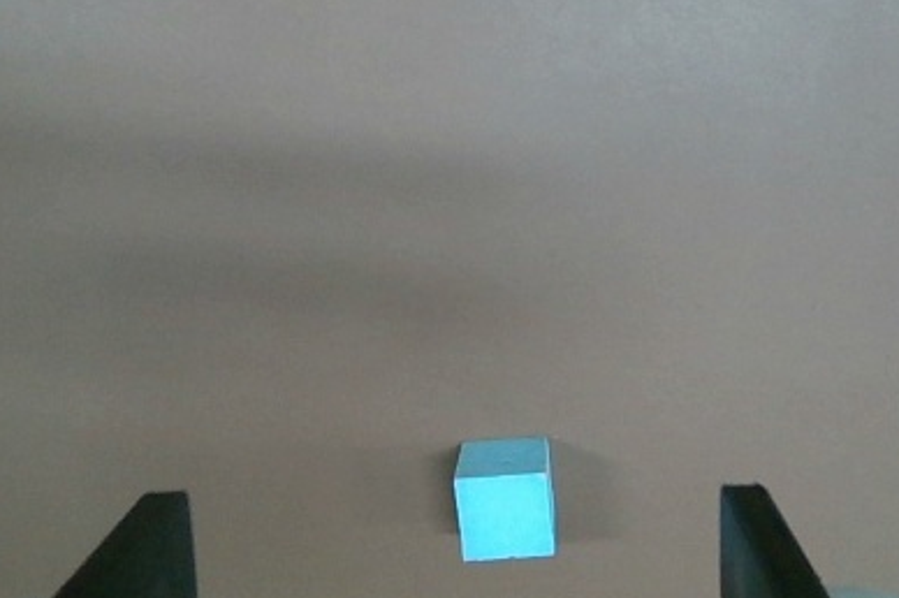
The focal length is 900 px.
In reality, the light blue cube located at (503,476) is 6 cm wide.
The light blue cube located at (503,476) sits 58 cm from the camera.
